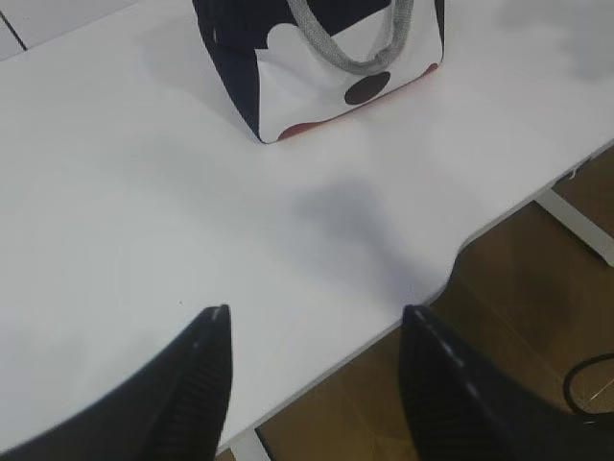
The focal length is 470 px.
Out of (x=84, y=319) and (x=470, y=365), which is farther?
(x=84, y=319)

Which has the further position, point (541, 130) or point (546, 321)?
point (546, 321)

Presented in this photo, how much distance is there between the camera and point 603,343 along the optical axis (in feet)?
3.485

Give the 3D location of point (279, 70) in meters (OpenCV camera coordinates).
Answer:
(-0.026, -0.136, 0.445)

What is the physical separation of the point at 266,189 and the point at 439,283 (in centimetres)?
19.2

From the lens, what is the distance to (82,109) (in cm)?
57.1

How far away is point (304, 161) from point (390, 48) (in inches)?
5.57

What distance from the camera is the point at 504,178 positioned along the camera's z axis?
1.525ft

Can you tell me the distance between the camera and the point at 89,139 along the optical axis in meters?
0.541

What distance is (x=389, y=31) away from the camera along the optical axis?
1.446 feet

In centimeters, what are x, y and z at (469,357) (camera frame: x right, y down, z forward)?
(3.1, 2.7, 9.0)

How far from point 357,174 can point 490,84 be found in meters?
0.196

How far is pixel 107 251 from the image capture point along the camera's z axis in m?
0.456

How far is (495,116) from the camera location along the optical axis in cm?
51.0

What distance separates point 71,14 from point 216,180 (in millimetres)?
371

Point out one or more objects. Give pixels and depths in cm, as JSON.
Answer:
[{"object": "brown floor", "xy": [499, 318], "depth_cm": 111.2}]

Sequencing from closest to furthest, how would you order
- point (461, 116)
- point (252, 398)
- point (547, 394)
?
point (252, 398)
point (461, 116)
point (547, 394)

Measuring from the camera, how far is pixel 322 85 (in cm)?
45.6
